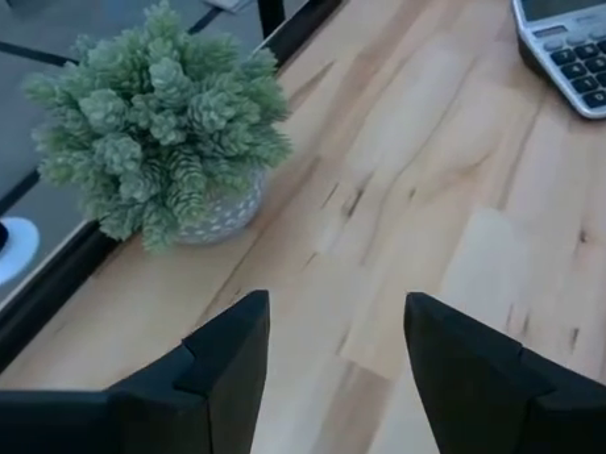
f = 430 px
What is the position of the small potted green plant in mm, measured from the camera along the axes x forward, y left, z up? 223, 75, 55
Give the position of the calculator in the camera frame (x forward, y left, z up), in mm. 378, -262, 177
